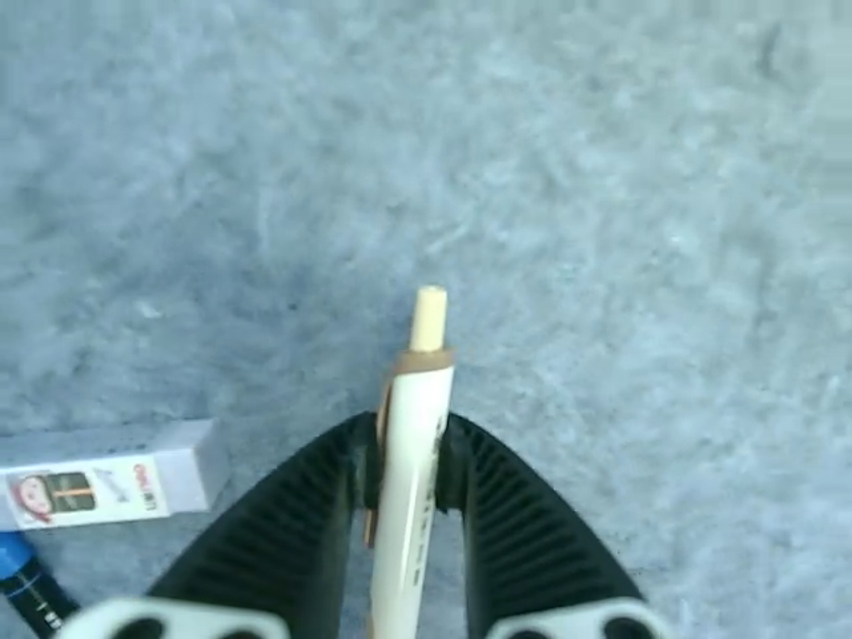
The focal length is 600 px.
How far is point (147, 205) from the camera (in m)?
0.12
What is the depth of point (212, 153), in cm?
11.5
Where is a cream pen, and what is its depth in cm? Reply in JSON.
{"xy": [422, 338], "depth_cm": 12.1}
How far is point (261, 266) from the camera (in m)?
0.12
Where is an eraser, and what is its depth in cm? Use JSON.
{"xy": [108, 485], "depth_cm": 12.7}
